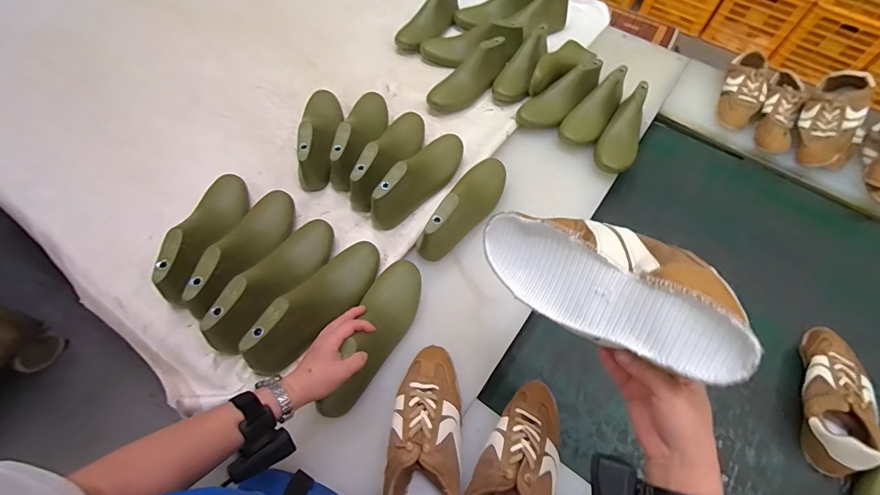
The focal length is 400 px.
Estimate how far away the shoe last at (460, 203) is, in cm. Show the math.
Opposite edges: (502, 163), (422, 257)
Actual span ~ 22.4 cm
Span in the image = sqrt((502 - 422)**2 + (257 - 163)**2) = 123 px
Depth = focal length * actual span / span in the image = 400 * 22.4 / 123 = 72.8 cm
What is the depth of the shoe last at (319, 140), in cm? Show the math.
Opposite edges: (328, 90), (305, 190)
Actual span ~ 20.7 cm
Span in the image = sqrt((328 - 305)**2 + (190 - 90)**2) = 103 px
Depth = focal length * actual span / span in the image = 400 * 20.7 / 103 = 80.4 cm
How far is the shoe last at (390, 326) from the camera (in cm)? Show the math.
Opposite edges: (410, 262), (333, 417)
Actual span ~ 25.8 cm
Span in the image = sqrt((410 - 333)**2 + (417 - 262)**2) = 173 px
Depth = focal length * actual span / span in the image = 400 * 25.8 / 173 = 59.7 cm
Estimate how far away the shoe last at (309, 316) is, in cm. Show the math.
Opposite edges: (247, 363), (376, 248)
Actual span ~ 26.2 cm
Span in the image = sqrt((376 - 247)**2 + (363 - 248)**2) = 173 px
Depth = focal length * actual span / span in the image = 400 * 26.2 / 173 = 60.6 cm
